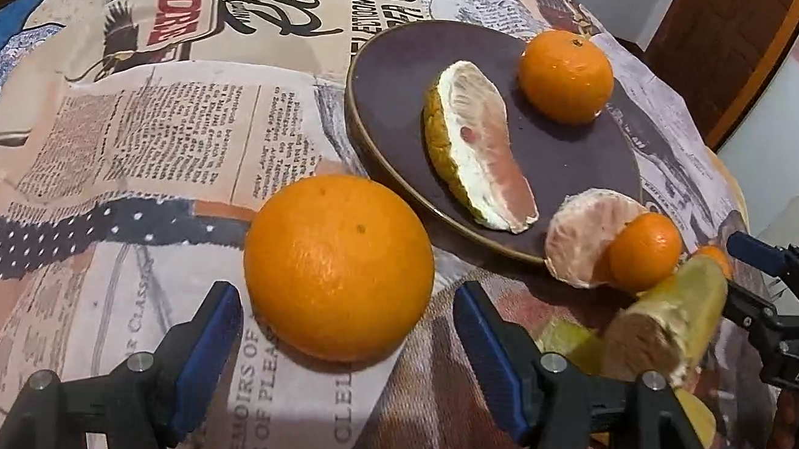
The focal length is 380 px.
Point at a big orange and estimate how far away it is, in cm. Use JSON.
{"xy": [335, 256], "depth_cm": 10.0}
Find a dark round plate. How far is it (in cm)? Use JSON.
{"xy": [393, 72], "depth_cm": 20.7}
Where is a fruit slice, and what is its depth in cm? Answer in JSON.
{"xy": [464, 116], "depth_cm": 17.6}
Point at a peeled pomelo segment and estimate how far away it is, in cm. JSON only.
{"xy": [589, 220], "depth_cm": 13.1}
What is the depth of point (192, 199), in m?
0.14
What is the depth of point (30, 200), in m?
0.16
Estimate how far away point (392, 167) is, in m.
0.16
